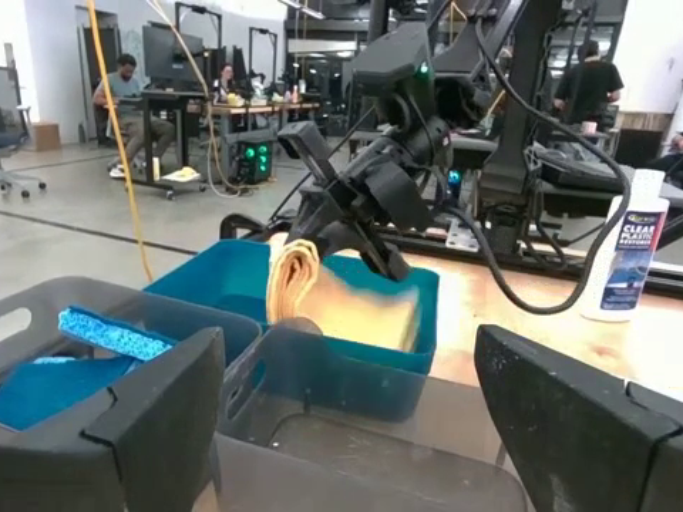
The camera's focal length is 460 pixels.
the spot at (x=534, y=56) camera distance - 2.0 feet
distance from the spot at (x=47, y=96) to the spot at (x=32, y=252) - 11.7 feet
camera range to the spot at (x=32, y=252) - 8.7 feet
